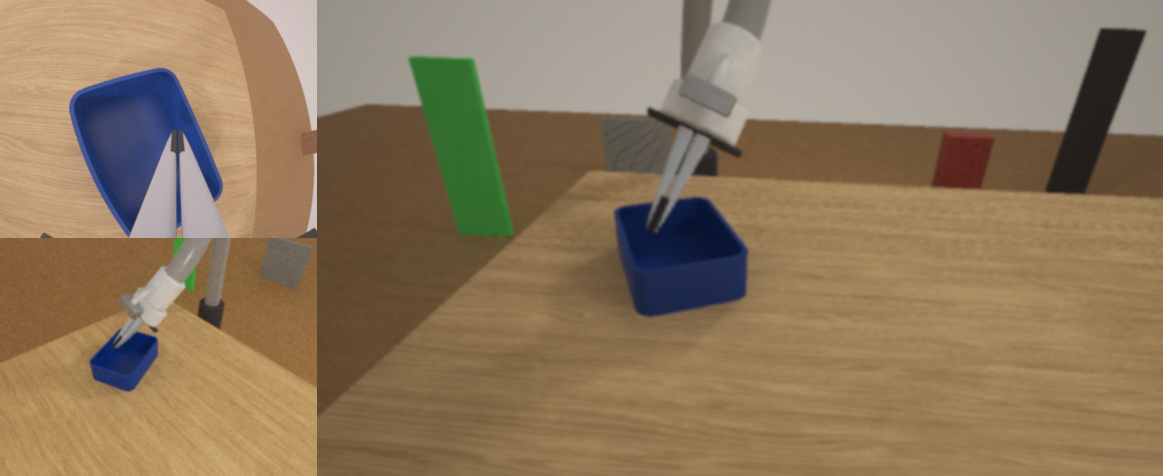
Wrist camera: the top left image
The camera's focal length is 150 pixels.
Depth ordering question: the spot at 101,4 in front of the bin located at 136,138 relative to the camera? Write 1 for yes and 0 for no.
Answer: 0
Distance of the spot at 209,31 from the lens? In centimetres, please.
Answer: 29.7 cm
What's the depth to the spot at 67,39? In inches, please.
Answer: 7.6 in
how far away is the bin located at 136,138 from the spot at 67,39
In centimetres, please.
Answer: 20.8 cm
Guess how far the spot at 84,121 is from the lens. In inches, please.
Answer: 6.9 in
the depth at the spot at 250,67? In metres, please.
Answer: 1.757 m
